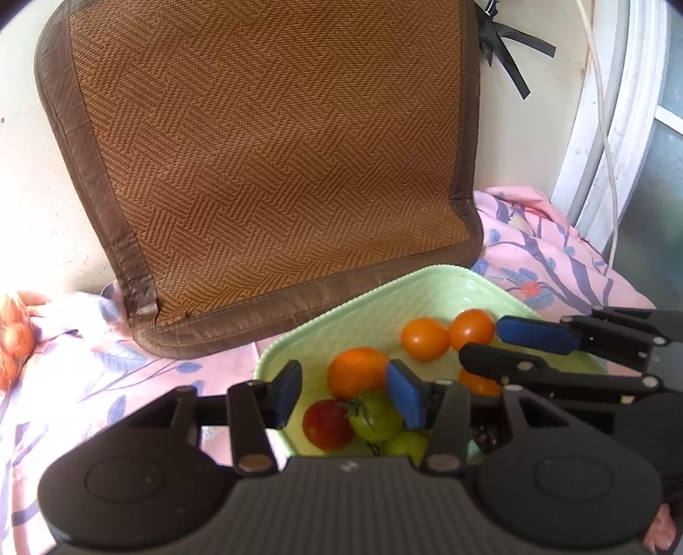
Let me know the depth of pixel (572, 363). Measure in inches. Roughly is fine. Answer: Somewhere near 6 in.
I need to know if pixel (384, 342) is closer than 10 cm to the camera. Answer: no
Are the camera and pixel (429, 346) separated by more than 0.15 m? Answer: yes
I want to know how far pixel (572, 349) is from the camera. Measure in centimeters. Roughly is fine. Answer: It's about 14 cm away.
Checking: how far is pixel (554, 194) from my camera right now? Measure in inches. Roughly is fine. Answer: Roughly 18 in from the viewpoint.
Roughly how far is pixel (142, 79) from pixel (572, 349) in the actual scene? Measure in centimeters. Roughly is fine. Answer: That's roughly 32 cm.
